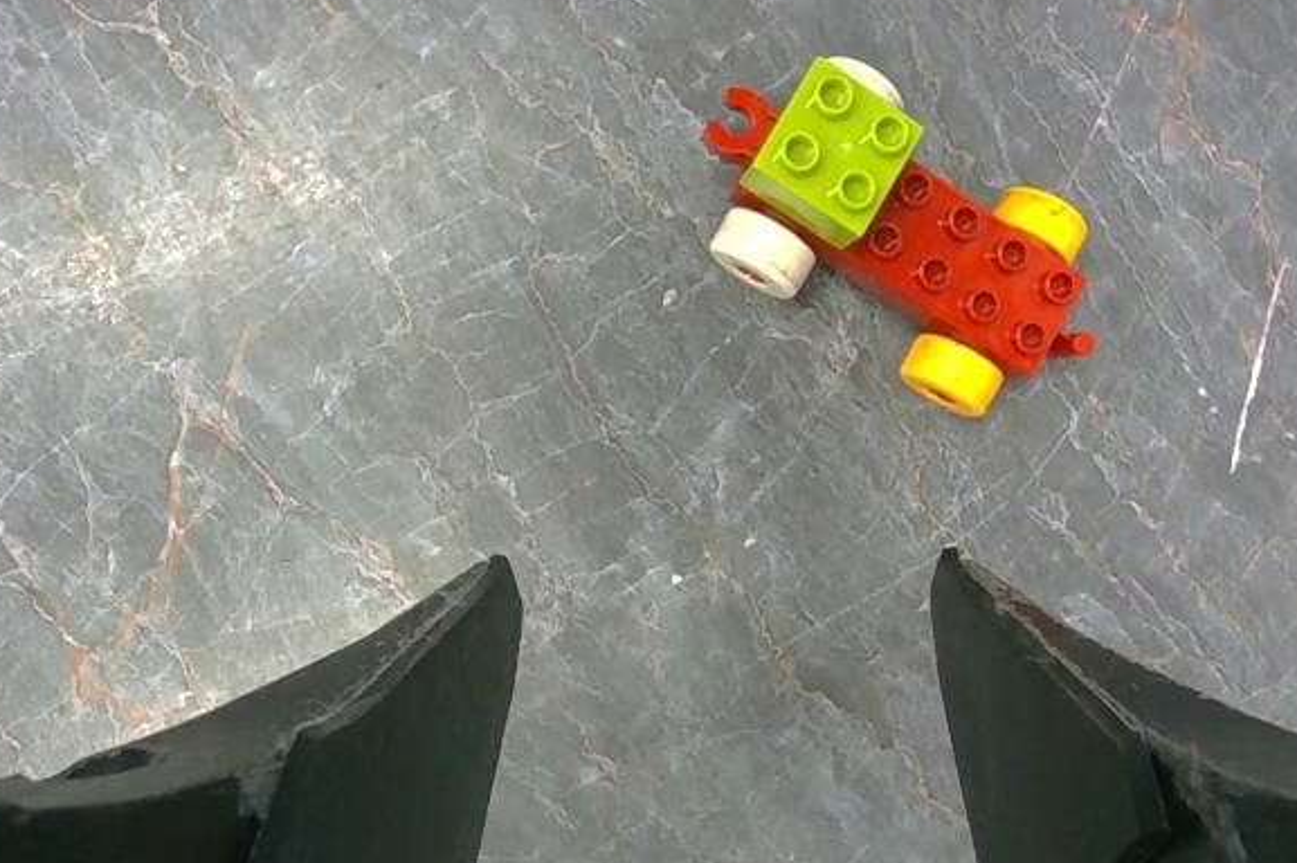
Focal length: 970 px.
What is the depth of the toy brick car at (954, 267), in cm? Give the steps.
Real size ≈ 12.1 cm
Endpoints: (723, 122), (1088, 351)
Size in the image = sqrt((1088 - 723)^2 + (351 - 122)^2) = 431 px
Distance from the camera = focal length * real size / size in the image = 970 * 12.1 / 431 = 27.2 cm
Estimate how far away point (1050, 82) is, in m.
0.290
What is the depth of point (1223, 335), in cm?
30.5
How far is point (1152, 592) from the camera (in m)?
0.306
